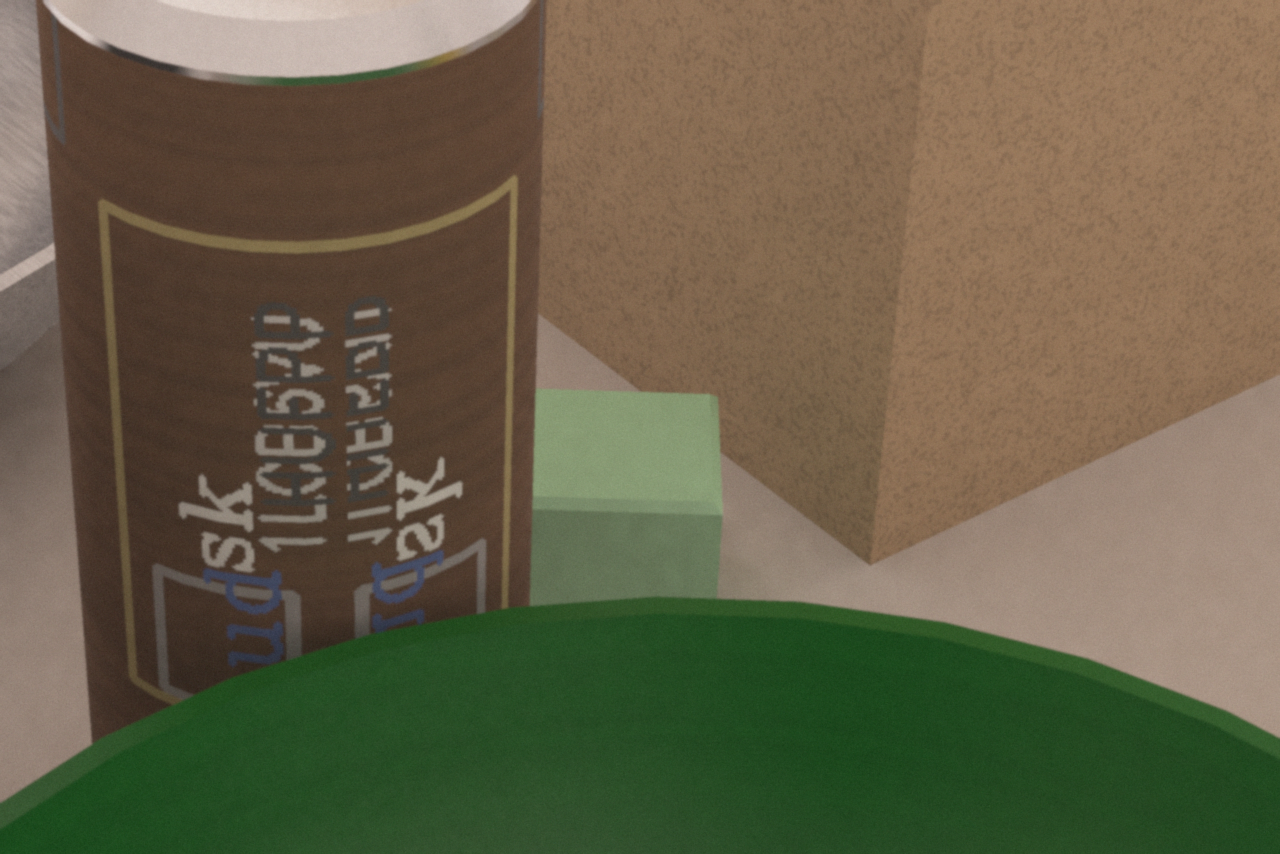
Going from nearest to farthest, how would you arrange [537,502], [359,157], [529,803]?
[359,157]
[529,803]
[537,502]

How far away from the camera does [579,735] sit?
0.351 metres

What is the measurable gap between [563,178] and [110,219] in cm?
17.5

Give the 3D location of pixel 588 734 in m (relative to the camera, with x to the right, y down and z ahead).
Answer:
(-0.006, 0.034, 0.351)

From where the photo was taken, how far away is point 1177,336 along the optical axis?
48.3cm

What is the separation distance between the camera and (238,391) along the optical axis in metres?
0.328

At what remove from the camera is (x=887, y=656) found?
34.8 cm

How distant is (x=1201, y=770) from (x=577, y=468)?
0.119 m

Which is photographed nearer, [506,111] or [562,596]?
[506,111]

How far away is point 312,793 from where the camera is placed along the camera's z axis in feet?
1.120

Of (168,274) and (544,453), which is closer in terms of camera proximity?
(168,274)

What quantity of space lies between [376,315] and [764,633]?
0.058 meters

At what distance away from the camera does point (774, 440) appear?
1.543ft

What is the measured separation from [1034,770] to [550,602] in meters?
0.103

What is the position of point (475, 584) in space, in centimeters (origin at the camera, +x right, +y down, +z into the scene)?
(-1.8, 1.8, 35.5)

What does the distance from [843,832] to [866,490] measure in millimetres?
109

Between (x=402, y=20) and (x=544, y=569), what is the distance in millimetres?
133

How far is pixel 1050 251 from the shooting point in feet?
1.482

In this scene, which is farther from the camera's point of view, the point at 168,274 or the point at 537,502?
the point at 537,502

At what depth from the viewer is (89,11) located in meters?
0.313

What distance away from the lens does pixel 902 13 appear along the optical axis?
414 millimetres

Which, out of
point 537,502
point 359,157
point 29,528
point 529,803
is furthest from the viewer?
point 29,528

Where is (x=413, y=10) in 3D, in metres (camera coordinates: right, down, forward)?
(-0.022, -0.041, 0.312)
